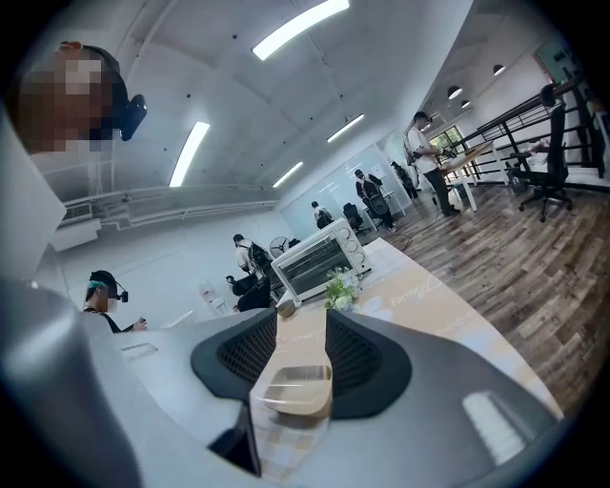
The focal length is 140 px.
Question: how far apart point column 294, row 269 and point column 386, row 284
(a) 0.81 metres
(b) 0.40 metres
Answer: b

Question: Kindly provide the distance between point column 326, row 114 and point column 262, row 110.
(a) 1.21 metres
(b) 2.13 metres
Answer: b

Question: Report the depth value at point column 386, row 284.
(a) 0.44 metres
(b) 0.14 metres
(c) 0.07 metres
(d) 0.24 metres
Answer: a

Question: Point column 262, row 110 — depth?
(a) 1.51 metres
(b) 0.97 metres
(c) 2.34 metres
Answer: c

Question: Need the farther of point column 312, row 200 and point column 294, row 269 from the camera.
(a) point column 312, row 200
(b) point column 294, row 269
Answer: a

